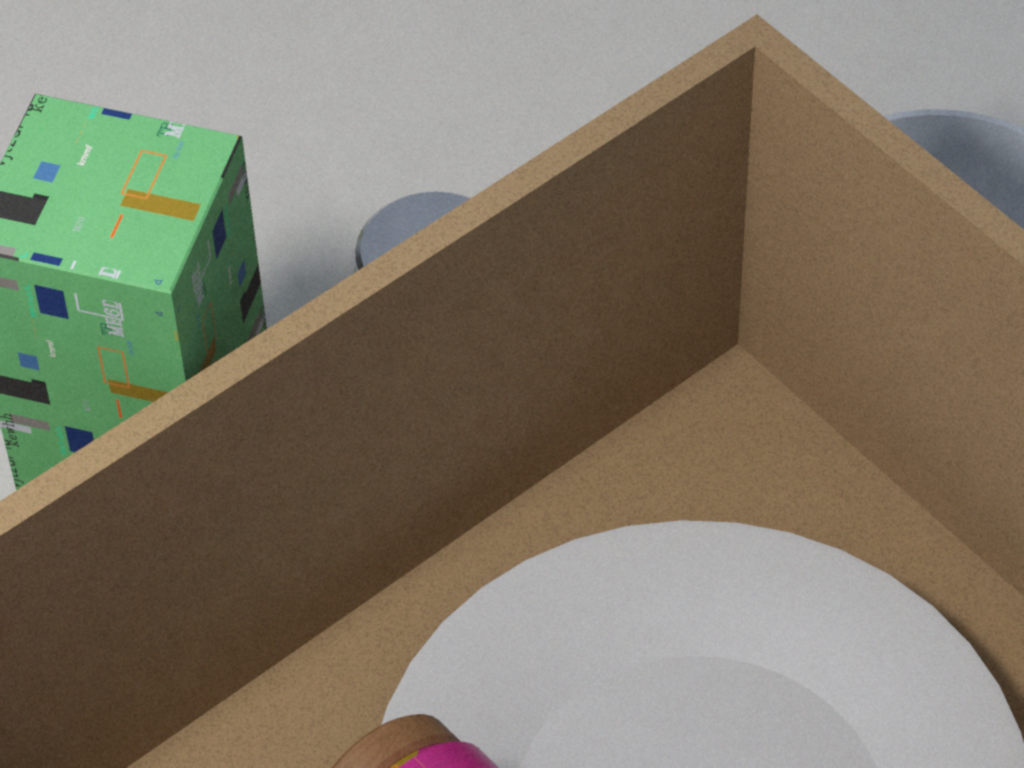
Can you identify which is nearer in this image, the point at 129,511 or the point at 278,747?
the point at 129,511

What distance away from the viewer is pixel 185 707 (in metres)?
1.144

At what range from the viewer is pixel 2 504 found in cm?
100.9

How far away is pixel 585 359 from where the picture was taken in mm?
1180

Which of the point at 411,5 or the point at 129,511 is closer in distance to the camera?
the point at 129,511

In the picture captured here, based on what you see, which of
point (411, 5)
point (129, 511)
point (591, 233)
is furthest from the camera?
point (411, 5)

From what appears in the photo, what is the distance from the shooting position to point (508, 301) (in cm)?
111.8

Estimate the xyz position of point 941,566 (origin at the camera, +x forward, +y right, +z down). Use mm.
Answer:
(1189, 158, 67)

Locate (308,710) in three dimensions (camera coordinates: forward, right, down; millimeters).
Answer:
(1156, -73, 117)

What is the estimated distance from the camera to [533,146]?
1.321 metres

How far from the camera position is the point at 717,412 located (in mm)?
1233

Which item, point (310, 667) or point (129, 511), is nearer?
point (129, 511)

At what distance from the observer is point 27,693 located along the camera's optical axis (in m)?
1.069

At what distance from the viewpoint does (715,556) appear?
1174mm

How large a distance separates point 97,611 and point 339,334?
0.399 feet

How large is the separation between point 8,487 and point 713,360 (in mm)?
273

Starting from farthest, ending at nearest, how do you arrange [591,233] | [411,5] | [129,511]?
[411,5] > [591,233] > [129,511]

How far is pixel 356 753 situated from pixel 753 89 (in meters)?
0.275

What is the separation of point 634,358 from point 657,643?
0.364 ft

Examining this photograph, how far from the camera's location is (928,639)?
45.23 inches

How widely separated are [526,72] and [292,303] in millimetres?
153

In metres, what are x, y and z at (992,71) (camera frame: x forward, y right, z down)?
(1.342, 0.199, -0.130)

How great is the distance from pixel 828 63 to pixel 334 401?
0.354 meters
